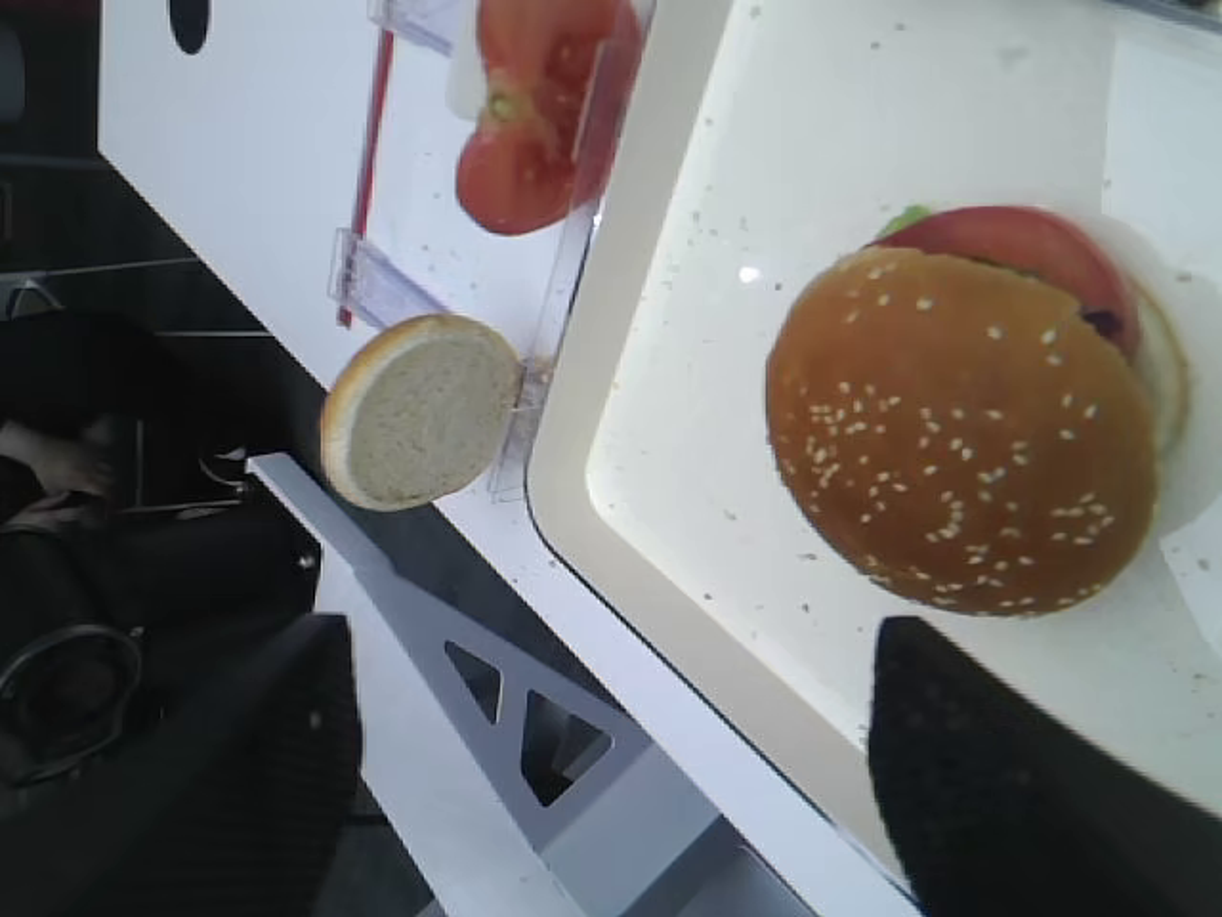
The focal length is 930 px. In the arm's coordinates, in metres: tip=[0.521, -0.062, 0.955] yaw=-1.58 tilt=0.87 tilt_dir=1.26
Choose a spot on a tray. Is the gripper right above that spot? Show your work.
Tray: pixel (808, 119)
Going straight down, the gripper lands at: (1017, 538)
Gap right in the picture: about -0.094 m
Gap up in the picture: about 0.101 m
Picture right, in the arm's axes = (cos(yaw), sin(yaw)) = (cos(-1.58), sin(-1.58)) = (-0.009, -1.000)
Picture up, in the arm's axes = (-sin(yaw), cos(yaw)) = (1.000, -0.009)
Move = gap right * picture right + gap up * picture up = -0.094 * (-0.009, -1.000) + 0.101 * (1.000, -0.009) = (0.102, 0.093) m
Target = tip + move = (0.521, -0.062) + (0.102, 0.093) = (0.623, 0.031) m
Distance to move = sqrt(0.102^2 + 0.093^2) = 0.138 m
Lined up (within 0.02 m)? 0.138 >= 0.02, so no
